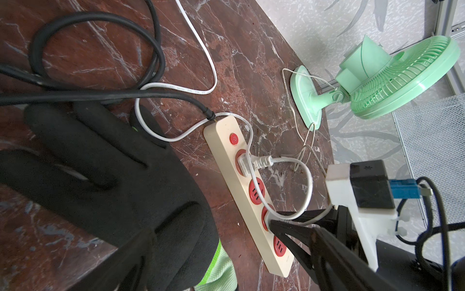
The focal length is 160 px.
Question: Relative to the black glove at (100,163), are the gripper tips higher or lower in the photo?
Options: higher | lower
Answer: lower

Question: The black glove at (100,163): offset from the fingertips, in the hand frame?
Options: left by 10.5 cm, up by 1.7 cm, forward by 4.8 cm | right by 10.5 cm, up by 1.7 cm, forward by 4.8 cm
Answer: left by 10.5 cm, up by 1.7 cm, forward by 4.8 cm

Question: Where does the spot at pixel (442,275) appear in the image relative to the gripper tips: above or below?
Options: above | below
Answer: below

